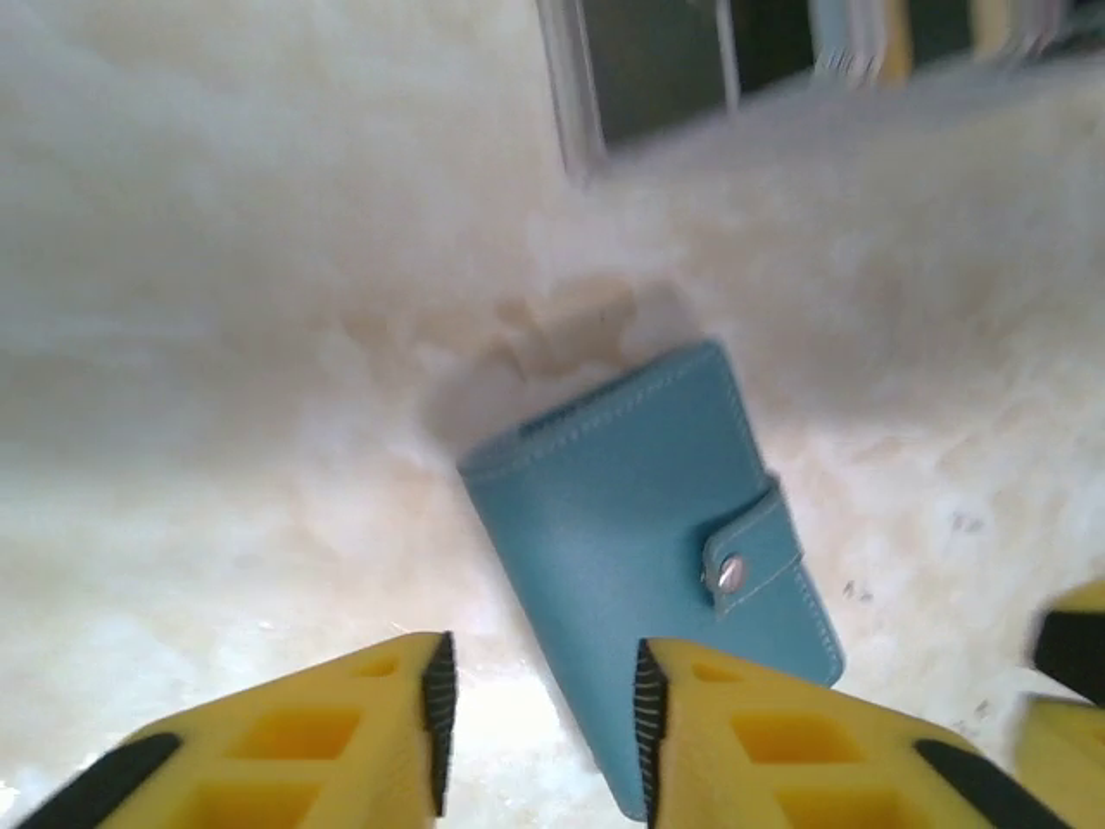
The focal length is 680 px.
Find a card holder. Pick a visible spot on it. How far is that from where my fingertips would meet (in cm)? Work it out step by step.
Where the fingertips would meet: at (546, 668), depth ≈ 9.4 cm
Card holder: at (634, 513), depth ≈ 15.7 cm
Ahead = object depth - fingertip depth = 15.7 - 9.4 = 6.3 cm
Right of the fingertips ≈ 2.1 cm
Down from the fingertips ≈ -1.3 cm
Distance = √(ahead² + right² + down²) = √(6.3² + 2.1² + (-1.3)²) = 6.8 cm
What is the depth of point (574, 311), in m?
0.178
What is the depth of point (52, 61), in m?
0.134
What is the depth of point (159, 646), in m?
0.147
